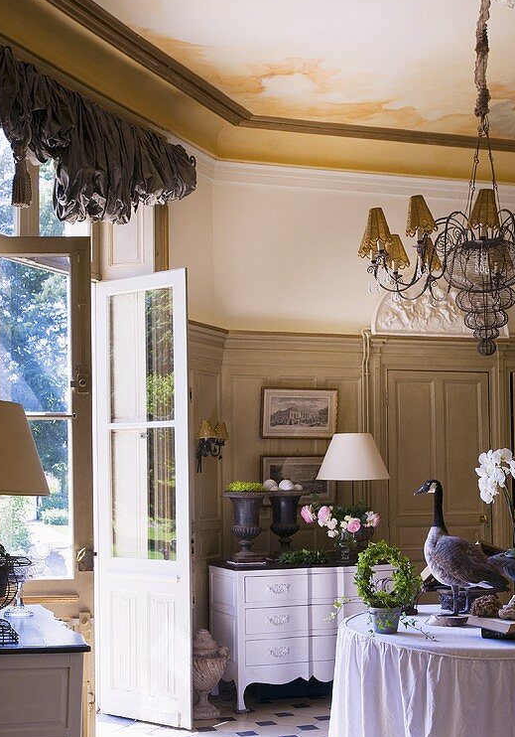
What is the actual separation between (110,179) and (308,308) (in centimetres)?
214

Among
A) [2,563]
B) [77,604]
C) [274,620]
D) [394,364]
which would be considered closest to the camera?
[2,563]

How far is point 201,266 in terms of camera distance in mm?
6639

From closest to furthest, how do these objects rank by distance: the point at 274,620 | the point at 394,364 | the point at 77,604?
the point at 77,604, the point at 274,620, the point at 394,364

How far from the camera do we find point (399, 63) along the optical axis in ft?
19.3

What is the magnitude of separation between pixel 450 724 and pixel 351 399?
3.49m

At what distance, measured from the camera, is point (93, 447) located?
6.04 m

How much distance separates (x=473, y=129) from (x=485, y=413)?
2114mm

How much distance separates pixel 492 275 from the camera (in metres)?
4.56

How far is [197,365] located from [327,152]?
1.95m

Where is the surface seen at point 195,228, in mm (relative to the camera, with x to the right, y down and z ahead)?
(-419, -945, 6613)

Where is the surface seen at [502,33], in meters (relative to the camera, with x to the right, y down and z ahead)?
(1.36, -1.85, 5.46)

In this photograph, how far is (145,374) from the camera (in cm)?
581

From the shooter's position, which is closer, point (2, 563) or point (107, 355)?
point (2, 563)

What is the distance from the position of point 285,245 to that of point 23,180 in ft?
8.63

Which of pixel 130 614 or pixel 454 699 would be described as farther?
pixel 130 614

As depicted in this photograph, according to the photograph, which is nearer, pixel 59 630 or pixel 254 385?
pixel 59 630

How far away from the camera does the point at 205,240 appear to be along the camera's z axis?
671cm

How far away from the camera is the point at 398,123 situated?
6915 mm

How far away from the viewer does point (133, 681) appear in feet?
18.9

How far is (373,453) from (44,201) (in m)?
2.65

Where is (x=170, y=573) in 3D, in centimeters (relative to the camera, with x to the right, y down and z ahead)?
(-51, 121, 561)

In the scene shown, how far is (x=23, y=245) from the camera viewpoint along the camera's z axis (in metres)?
5.04
